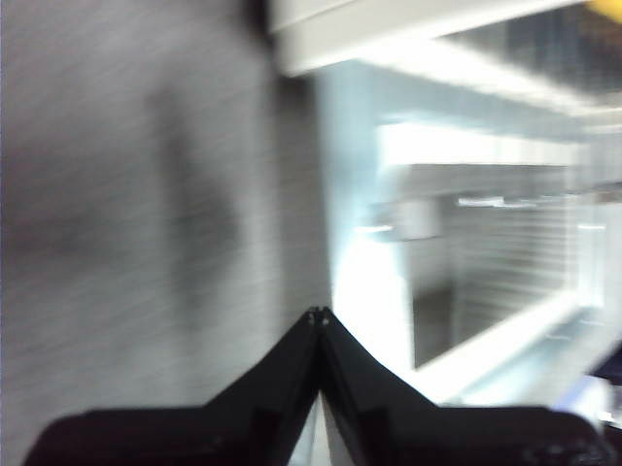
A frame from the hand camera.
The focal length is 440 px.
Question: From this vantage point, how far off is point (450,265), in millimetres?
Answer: Point (450,265) has a depth from the camera of 280mm.

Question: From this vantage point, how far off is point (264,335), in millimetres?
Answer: Point (264,335) has a depth from the camera of 183mm.

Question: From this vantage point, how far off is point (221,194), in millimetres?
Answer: Point (221,194) has a depth from the camera of 166mm.

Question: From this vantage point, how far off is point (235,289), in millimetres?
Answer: Point (235,289) has a depth from the camera of 173mm.

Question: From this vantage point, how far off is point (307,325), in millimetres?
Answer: Point (307,325) has a depth from the camera of 116mm.

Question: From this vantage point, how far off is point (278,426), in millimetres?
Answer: Point (278,426) has a depth from the camera of 71mm.

